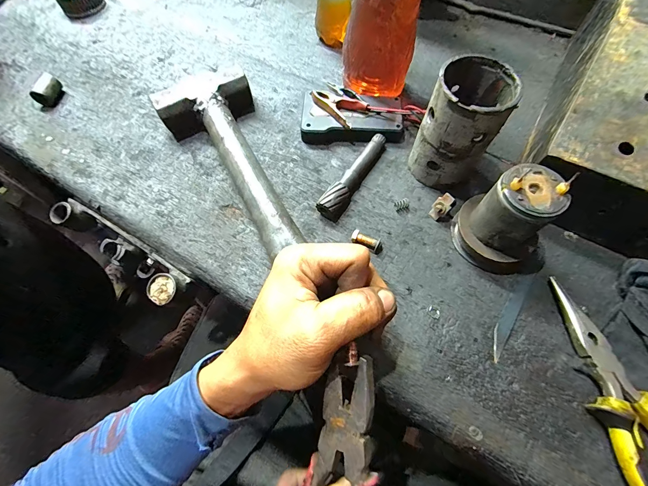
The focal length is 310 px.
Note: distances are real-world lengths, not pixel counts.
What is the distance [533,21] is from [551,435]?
570 millimetres

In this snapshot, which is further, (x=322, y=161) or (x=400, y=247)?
(x=322, y=161)

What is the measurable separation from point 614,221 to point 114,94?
1.964 feet

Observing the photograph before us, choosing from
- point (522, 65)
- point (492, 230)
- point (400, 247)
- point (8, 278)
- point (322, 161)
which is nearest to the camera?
point (492, 230)

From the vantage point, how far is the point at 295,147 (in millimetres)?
367

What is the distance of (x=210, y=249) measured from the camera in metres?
0.305

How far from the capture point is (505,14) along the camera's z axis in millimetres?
490

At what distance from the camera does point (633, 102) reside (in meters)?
0.263

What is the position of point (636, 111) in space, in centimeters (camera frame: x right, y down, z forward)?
(26.5, -11.1, 26.1)

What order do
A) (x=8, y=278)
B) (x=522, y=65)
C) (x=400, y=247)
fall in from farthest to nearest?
(x=8, y=278), (x=522, y=65), (x=400, y=247)

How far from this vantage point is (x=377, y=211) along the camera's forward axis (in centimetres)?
32.7

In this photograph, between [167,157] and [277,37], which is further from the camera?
[277,37]

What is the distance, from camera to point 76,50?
463 mm

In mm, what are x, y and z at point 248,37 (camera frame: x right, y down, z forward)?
(-113, -311, 466)

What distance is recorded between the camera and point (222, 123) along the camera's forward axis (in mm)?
334

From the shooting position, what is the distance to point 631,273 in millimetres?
272

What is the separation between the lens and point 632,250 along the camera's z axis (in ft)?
0.954

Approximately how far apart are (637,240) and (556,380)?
15.3 centimetres

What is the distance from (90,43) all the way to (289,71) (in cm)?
31.2

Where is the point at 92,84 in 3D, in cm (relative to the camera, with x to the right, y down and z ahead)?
(-32.5, -22.3, 43.3)

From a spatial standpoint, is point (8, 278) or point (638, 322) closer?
point (638, 322)

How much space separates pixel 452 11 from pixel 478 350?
0.524 metres

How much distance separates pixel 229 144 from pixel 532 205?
0.283 m
